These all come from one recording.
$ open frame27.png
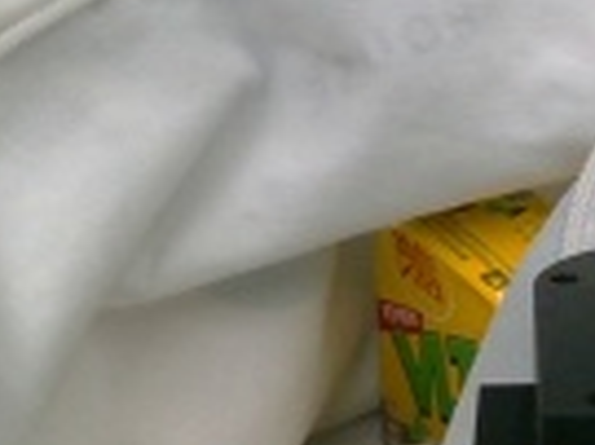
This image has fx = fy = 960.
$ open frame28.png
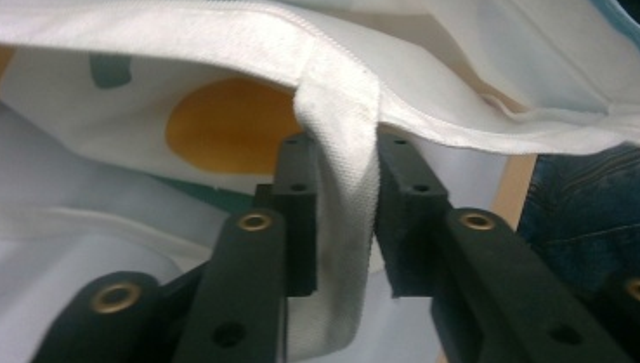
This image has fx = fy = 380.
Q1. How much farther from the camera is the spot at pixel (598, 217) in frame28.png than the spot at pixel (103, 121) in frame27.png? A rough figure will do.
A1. 7 centimetres.

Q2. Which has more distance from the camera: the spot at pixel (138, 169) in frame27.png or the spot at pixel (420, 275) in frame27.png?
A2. The spot at pixel (420, 275) in frame27.png.

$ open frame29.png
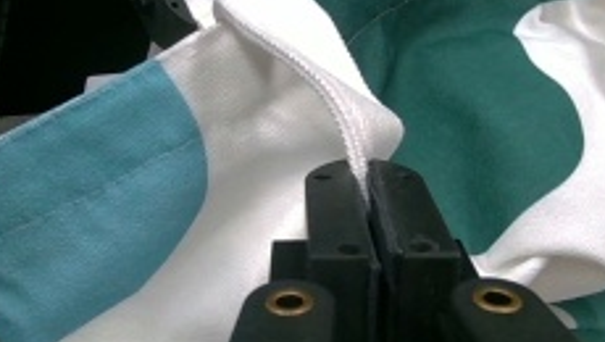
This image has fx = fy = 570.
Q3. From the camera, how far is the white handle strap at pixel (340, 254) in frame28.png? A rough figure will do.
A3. 10 centimetres.

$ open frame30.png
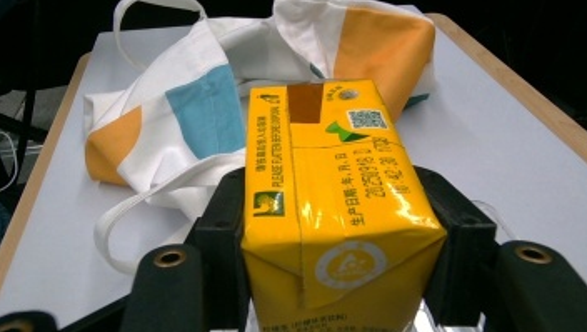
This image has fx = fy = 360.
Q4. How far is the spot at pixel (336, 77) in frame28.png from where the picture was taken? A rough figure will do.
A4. 10 centimetres.

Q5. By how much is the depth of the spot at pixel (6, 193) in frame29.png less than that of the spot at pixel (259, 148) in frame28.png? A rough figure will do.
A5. 3 centimetres.

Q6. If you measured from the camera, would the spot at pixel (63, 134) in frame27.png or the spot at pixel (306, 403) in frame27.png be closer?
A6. The spot at pixel (63, 134) in frame27.png.

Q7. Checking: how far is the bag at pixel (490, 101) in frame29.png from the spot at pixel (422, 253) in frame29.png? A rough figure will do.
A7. 15 centimetres.

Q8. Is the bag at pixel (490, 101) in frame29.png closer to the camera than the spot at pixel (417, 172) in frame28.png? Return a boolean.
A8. False

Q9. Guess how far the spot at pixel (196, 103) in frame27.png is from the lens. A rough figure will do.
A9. 23 centimetres.

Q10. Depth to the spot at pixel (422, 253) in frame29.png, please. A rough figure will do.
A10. 8 centimetres.

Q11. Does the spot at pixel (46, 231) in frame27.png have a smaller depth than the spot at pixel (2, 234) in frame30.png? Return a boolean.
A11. True

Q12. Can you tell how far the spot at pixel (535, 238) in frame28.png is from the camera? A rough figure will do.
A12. 33 centimetres.

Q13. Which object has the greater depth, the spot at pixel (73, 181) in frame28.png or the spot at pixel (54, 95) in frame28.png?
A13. The spot at pixel (73, 181) in frame28.png.

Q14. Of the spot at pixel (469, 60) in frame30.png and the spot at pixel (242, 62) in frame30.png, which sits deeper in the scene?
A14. The spot at pixel (469, 60) in frame30.png.

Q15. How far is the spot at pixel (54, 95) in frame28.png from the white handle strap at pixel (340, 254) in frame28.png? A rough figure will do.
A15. 16 centimetres.

